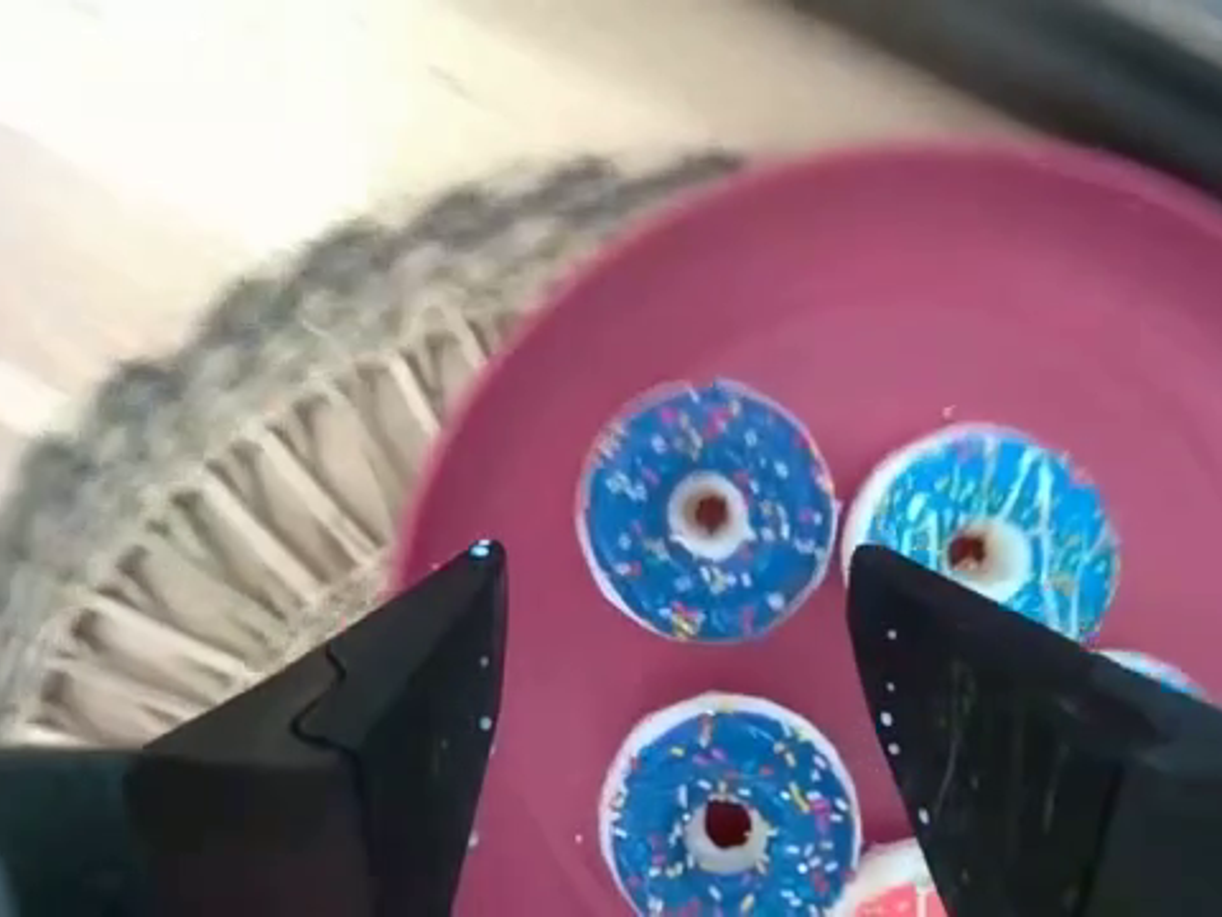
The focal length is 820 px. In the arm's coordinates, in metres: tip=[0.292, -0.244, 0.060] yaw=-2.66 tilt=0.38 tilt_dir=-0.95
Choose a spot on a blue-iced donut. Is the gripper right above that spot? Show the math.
Blue-iced donut: pixel (703, 495)
Where the gripper would land: (677, 558)
Gap right in the picture ≈ 0.004 m
Gap up in the picture ≈ 0.012 m
Picture right, in the arm's axes = (cos(yaw), sin(yaw)) = (cos(-2.66), sin(-2.66)) = (-0.886, -0.463)
Picture up, in the arm's axes = (-sin(yaw), cos(yaw)) = (0.463, -0.886)
Move = gap right × picture right + gap up × picture up = 0.004 × (-0.886, -0.463) + 0.012 × (0.463, -0.886) = (0.002, -0.012) m
New position = tip + move = (0.292, -0.244) + (0.002, -0.012) = (0.294, -0.256) m
Length of the move = √(0.002² + (-0.012)²) = 0.012 m
Lined up (within 0.02 m)? 0.012 < 0.02, so yes
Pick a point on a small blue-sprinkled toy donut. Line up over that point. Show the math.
Small blue-sprinkled toy donut: pixel (726, 798)
Where the gripper would land: (677, 558)
Gap right in the picture ≈ 0.009 m
Gap up in the picture ≈ -0.045 m
Picture right, in the arm's axes = (cos(yaw), sin(yaw)) = (cos(-2.66), sin(-2.66)) = (-0.886, -0.463)
Picture up, in the arm's axes = (-sin(yaw), cos(yaw)) = (0.463, -0.886)
Move = gap right × picture right + gap up × picture up = 0.009 × (-0.886, -0.463) + (-0.045) × (0.463, -0.886) = (-0.029, 0.036) m
New position = tip + move = (0.292, -0.244) + (-0.029, 0.036) = (0.263, -0.208) m
Length of the move = √((-0.029)² + 0.036²) = 0.046 m
Already lined up (within 0.02 m)? 0.046 ≥ 0.02, so no
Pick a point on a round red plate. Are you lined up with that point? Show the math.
Round red plate: pixel (1022, 289)
Where the gripper would land: (677, 558)
Gap right in the picture ≈ 0.065 m
Gap up in the picture ≈ 0.051 m
Picture right, in the arm's axes = (cos(yaw), sin(yaw)) = (cos(-2.66), sin(-2.66)) = (-0.886, -0.463)
Picture up, in the arm's axes = (-sin(yaw), cos(yaw)) = (0.463, -0.886)
Move = gap right × picture right + gap up × picture up = 0.065 × (-0.886, -0.463) + 0.051 × (0.463, -0.886) = (-0.034, -0.075) m
New position = tip + move = (0.292, -0.244) + (-0.034, -0.075) = (0.258, -0.319) m
Length of the move = √((-0.034)² + (-0.075)²) = 0.082 m
Lined up (within 0.02 m)? 0.082 ≥ 0.02, so no
